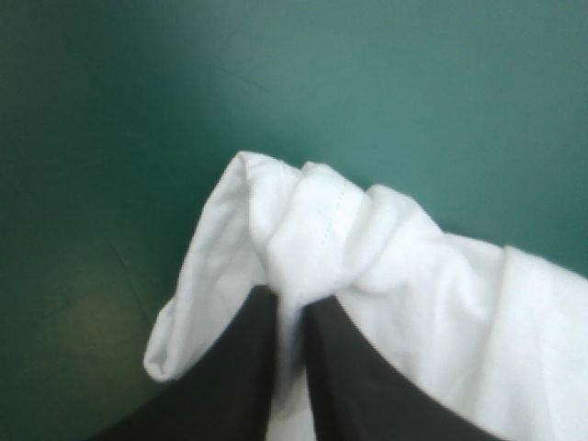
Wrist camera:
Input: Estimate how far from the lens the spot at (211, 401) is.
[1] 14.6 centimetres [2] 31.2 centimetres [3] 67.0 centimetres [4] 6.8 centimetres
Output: [4]
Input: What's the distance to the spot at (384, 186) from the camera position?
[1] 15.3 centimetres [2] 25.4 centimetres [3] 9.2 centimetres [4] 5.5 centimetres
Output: [1]
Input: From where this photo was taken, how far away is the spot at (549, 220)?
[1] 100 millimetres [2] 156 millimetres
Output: [2]
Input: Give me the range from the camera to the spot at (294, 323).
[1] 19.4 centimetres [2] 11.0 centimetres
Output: [2]
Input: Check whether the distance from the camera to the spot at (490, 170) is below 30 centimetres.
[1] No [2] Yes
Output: [2]
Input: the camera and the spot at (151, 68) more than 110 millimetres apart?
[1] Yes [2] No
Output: [1]
